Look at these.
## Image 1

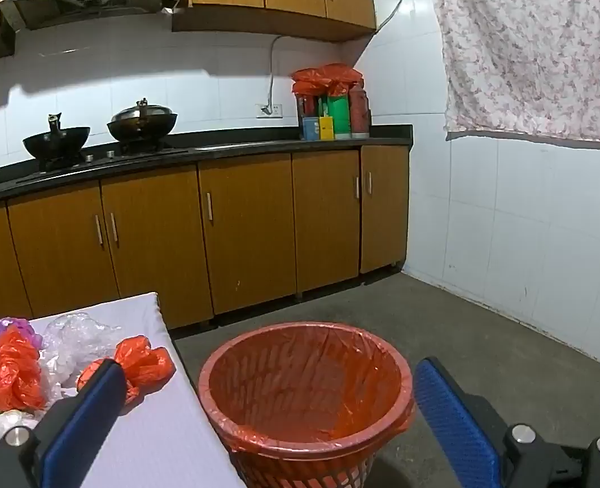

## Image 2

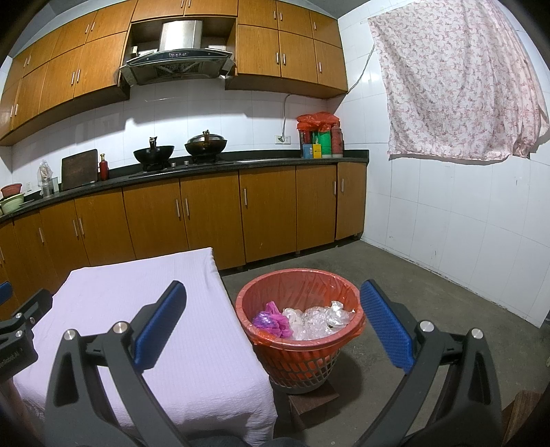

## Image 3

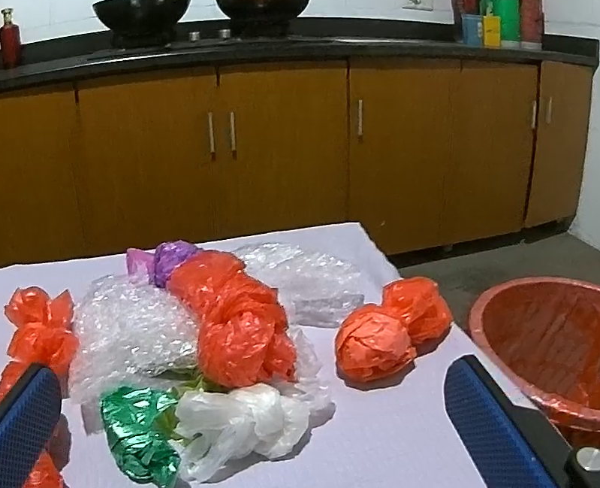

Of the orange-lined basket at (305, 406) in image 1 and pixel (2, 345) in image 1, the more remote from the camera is the orange-lined basket at (305, 406) in image 1.
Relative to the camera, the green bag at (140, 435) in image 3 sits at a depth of 28.8 cm.
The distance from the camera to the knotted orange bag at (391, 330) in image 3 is 37.9 cm.
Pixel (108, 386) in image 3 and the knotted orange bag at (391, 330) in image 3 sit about 23.3 cm from each other.
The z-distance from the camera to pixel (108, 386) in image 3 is 32.1 cm.
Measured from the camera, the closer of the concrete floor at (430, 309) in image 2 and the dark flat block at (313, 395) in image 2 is the dark flat block.
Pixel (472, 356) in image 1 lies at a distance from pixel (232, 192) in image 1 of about 116.0 cm.
